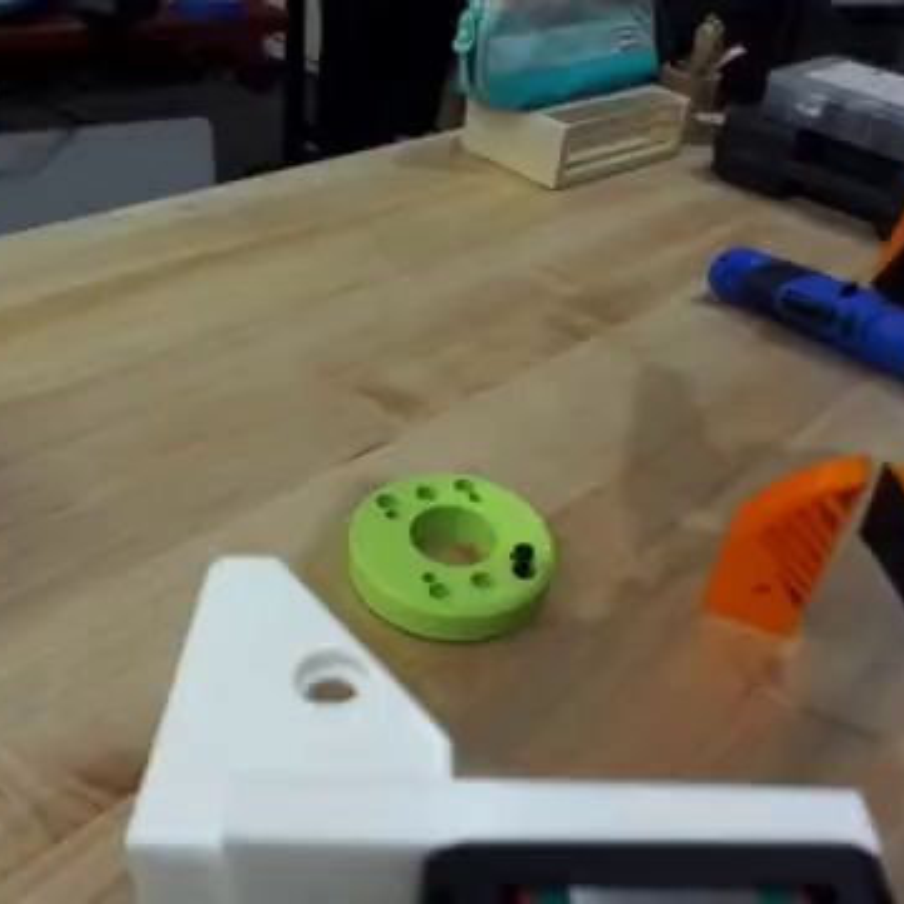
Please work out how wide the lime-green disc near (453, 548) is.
0.086 m

